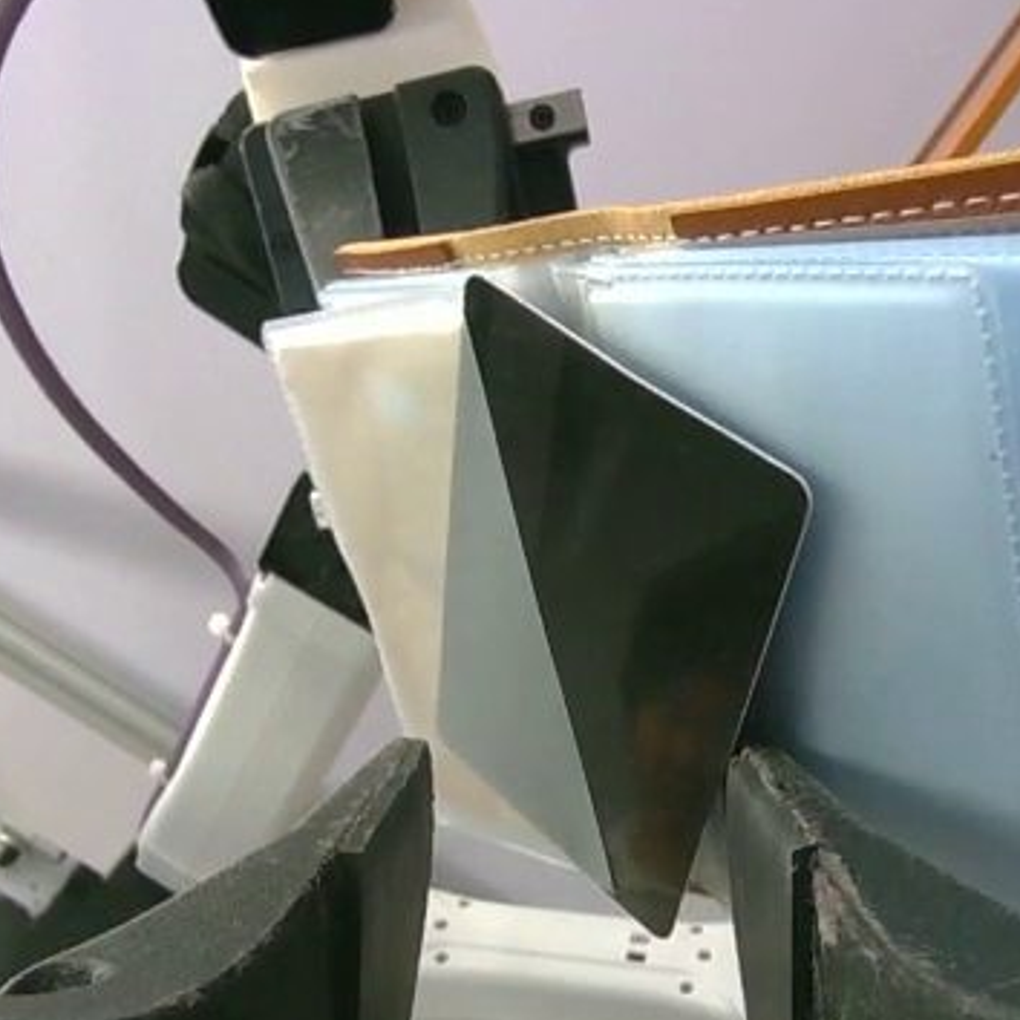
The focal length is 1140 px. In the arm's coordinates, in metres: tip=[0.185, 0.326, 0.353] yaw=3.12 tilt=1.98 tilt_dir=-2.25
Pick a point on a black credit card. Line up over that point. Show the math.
Black credit card: at (638, 629)
Going straight down, the gripper lands at: (585, 767)
Error right in the picture ≈ 0.019 m
Error up in the picture ≈ -0.009 m, after correcting for the viewing angle (in raw pixels, the point is above the landing spot)
Picture right, in the arm's axes = (cos(yaw), sin(yaw)) = (cos(3.12), sin(3.12)) = (-1.000, 0.022)
Picture up, in the arm's axes = (-sin(yaw), cos(yaw)) = (-0.022, -1.000)
Move = error right × picture right + error up × picture up = 0.019 × (-1.000, 0.022) + (-0.009) × (-0.022, -1.000) = (-0.019, 0.009) m
Goal = tip + move = (0.185, 0.326) + (-0.019, 0.009) = (0.166, 0.335) m
Length of the move = √((-0.019)² + 0.009²) = 0.021 m
Lined up before moving (within 0.02 m)? 0.021 ≥ 0.02, so no
